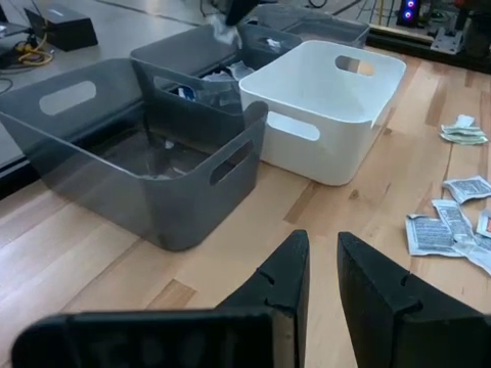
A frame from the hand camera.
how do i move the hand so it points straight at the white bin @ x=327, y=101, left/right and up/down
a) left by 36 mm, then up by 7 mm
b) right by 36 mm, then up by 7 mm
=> b)
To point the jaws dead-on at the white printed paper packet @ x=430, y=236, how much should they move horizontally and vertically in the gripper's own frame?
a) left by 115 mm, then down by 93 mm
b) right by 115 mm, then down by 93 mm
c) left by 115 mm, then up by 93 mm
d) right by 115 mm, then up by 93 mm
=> b)
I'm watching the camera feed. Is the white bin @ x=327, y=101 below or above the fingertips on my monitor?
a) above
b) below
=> a)
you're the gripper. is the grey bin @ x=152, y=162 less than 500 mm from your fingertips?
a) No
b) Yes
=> b)
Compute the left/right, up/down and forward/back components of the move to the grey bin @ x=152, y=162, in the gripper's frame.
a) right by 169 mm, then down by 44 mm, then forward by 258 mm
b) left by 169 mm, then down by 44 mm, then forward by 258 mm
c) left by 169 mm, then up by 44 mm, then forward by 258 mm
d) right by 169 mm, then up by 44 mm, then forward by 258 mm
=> b)
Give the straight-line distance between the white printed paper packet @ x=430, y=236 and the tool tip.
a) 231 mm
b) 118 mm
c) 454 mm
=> a)
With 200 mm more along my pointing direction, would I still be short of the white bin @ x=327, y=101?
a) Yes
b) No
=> a)
